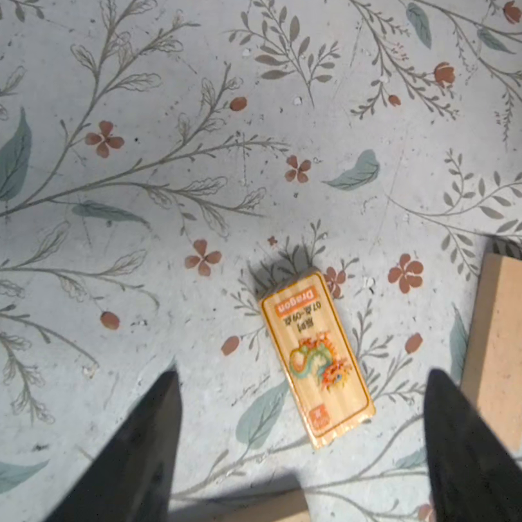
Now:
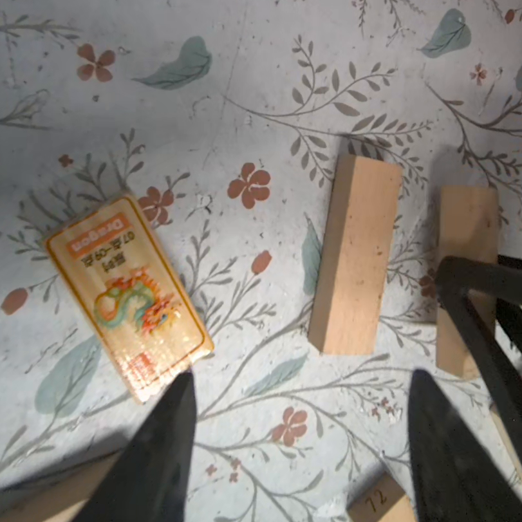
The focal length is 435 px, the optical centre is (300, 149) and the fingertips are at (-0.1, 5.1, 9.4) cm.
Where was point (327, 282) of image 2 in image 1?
[474, 371]
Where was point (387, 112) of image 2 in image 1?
out of view
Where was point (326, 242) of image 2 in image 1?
[472, 333]
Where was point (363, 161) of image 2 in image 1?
[509, 261]
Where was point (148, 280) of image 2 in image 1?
[328, 344]
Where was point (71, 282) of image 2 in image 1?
[275, 336]
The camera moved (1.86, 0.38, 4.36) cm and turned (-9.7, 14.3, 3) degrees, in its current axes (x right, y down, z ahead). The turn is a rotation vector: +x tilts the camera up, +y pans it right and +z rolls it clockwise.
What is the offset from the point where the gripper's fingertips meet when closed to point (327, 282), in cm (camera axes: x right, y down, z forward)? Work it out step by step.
Same point in image 1: (474, 371)
Lens distortion: small
With the camera's turn undone = (474, 371) rotated by (9.7, -14.3, -3) degrees = (358, 269)
Disparity in x = 358 - 327 = 31 px
Pixels from centre = 358 - 300 = 58 px
Depth = (focal length * move right - pixels from centre * move ahead) / disparity = (435 * 1.86 - 58 * 4.36) / 31 = (809.1 - 252.88) / 31 = 556.22 / 31 = 17.9 cm
Right of the camera: about 1.1 cm
Down from the camera: about 5.1 cm
Offset = (right, down, depth) - fingertips = (1.1, 5.1, 17.9) - (-0.1, 5.1, 9.4) = (1.2, 0.0, 8.5) cm
Would closing now pinch that exact spot? no
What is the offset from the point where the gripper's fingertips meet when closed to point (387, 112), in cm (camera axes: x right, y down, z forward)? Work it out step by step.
Same point in image 1: out of view, so can't triangulate
Depth by eye: about 19.9 cm
Right of the camera = (x - centre x) * depth / focal length = (387 - 300) * 19.9 / 435 = 4.0 cm
Down from the camera = (y - centre y) * depth / focal length = (112 - 149) * 19.9 / 435 = -1.7 cm
Offset = (right, down, depth) - fingertips = (4.0, -1.7, 19.9) - (-0.1, 5.1, 9.4) = (4.1, -6.8, 10.5) cm
Would closing now pinch that exact spot? no
